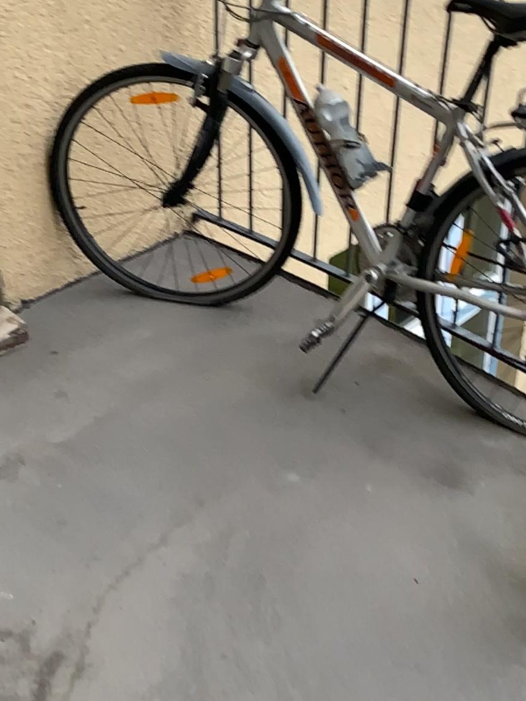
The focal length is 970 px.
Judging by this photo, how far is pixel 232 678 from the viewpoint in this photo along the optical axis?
1670 millimetres

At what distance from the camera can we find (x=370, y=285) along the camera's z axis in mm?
2315

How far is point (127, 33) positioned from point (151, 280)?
2.25ft

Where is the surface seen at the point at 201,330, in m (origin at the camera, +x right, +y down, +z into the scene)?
(-0.16, -0.05, 2.58)

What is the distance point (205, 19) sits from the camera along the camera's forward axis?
2.82m

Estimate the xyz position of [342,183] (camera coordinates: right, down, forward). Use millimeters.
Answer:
(191, -398, 2301)

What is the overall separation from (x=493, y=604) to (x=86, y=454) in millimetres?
919

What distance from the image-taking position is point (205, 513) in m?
2.00

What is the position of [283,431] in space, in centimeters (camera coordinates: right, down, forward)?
(5, 18, 222)

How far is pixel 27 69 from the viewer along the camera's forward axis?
2.46 meters

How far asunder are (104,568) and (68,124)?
1.19 m

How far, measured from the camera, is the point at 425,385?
7.79ft

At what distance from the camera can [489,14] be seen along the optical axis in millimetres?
1958

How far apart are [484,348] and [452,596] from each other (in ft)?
2.27

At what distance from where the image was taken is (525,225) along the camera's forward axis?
2.12m

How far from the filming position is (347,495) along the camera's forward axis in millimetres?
2042

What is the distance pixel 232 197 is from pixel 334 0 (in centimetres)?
71
